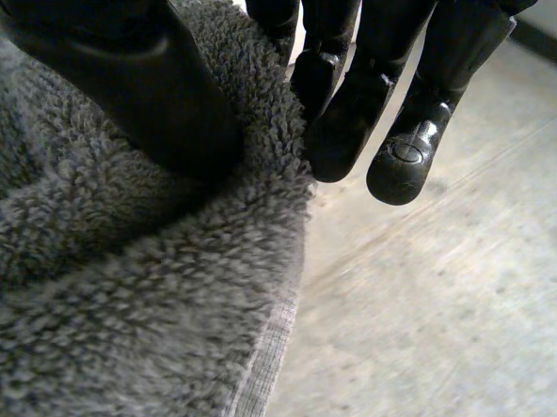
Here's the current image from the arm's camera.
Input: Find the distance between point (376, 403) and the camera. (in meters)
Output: 0.576 m from the camera.
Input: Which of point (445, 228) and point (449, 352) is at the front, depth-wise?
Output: Point (449, 352) is closest.
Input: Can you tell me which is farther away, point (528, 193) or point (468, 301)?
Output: It's point (528, 193).
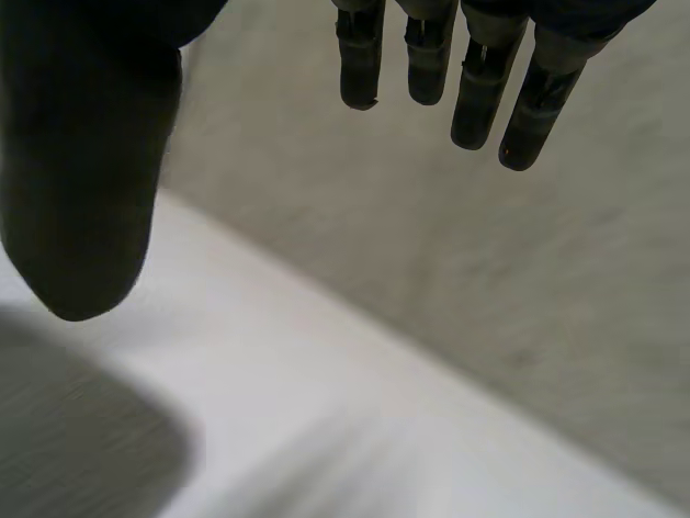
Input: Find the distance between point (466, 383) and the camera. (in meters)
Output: 0.625 m from the camera.
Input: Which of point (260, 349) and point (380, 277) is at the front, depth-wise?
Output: Point (260, 349) is closest.
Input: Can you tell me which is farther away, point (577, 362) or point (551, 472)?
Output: It's point (577, 362).
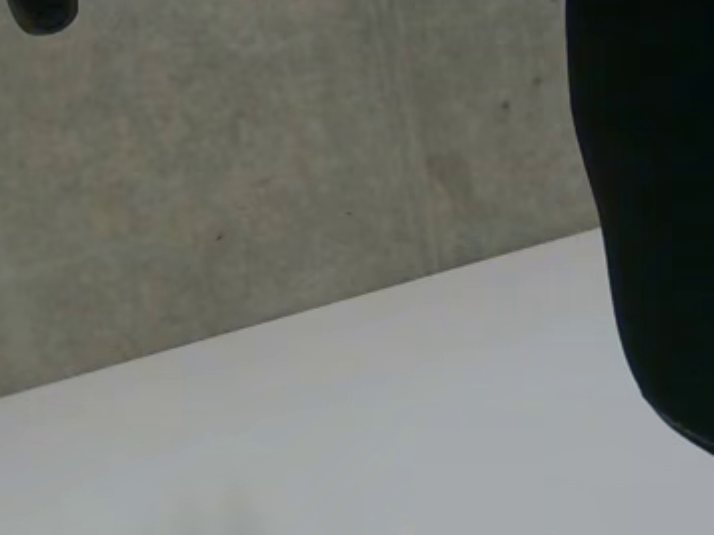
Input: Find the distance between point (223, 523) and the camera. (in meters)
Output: 0.511 m from the camera.
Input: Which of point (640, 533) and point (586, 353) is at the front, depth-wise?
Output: Point (640, 533) is closest.
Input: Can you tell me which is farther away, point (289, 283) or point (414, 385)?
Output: It's point (289, 283).
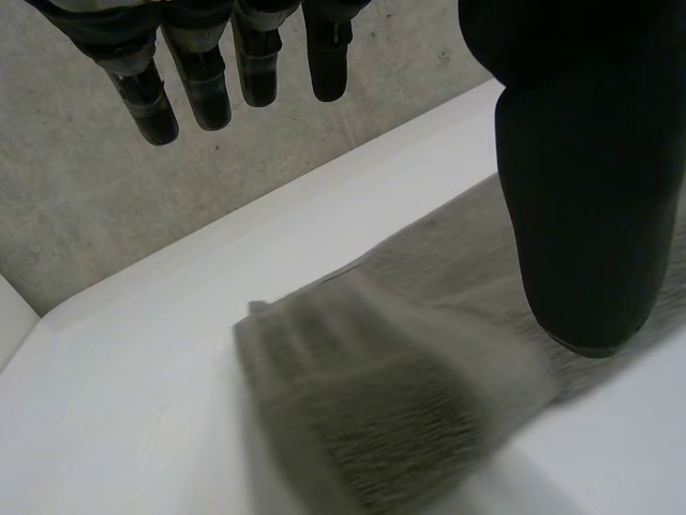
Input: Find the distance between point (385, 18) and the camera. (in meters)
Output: 0.680 m from the camera.
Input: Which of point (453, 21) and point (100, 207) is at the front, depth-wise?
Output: Point (100, 207) is closest.
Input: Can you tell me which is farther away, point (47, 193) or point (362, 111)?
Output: It's point (362, 111).
